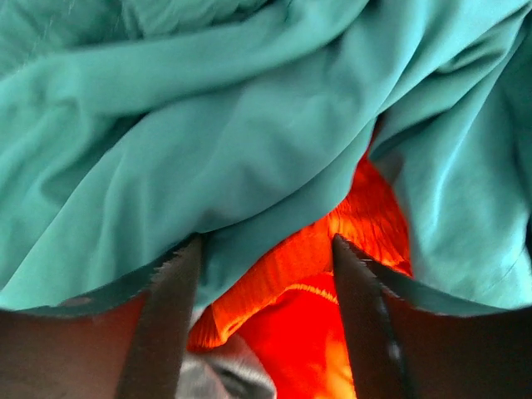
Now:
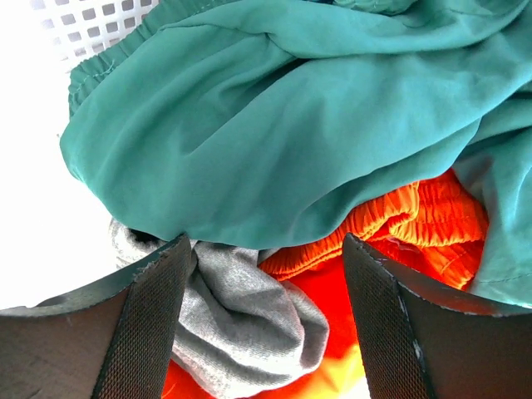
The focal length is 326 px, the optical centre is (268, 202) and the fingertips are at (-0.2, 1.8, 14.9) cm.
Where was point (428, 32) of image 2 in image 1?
[276, 38]
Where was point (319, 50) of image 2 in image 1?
[134, 103]
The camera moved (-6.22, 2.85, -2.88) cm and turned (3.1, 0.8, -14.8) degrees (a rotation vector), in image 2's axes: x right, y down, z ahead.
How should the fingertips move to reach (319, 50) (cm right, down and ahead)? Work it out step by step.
Same point in image 1: (134, 103)
Lens distortion: small
Corrected for the turn = (134, 103) rotated by (-3.1, -0.8, 14.8) degrees = (158, 90)
Parallax in x = 158 − 319 = -161 px
Pixels from centre = 158 − 268 = -110 px
Depth = (focal length × move right − pixels from centre × move ahead) ÷ parallax = (326 × (-6.22) − (-110) × (-2.88)) ÷ (-161) = (-2027.72 − 316.8) ÷ (-161) = -2344.52 ÷ (-161) = 14.6 cm
Right of the camera = (x − centre x) × depth ÷ focal length = (319 − 268) × 14.6 ÷ 326 = 2.3 cm
Down from the camera = (y − centre y) × depth ÷ focal length = (50 − 202) × 14.6 ÷ 326 = -6.8 cm
From the fingertips = (right, down, depth) − fingertips = (2.3, -6.8, 14.6) − (-0.2, 1.8, 14.9) = (2.5, -8.6, -0.3) cm
Would the fingertips close on that exact spot? no
